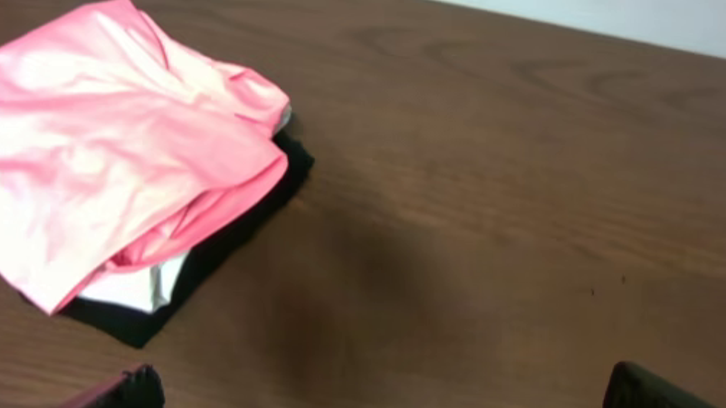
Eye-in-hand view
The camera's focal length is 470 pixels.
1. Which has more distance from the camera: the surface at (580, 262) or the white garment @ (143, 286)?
surface at (580, 262)
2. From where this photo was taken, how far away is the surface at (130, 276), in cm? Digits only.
30.1
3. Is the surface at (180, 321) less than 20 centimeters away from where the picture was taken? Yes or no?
no
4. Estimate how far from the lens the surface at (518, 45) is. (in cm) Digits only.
59.0
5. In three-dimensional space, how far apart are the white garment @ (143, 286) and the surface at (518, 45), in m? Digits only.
0.511
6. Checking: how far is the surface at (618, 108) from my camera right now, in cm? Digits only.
55.1
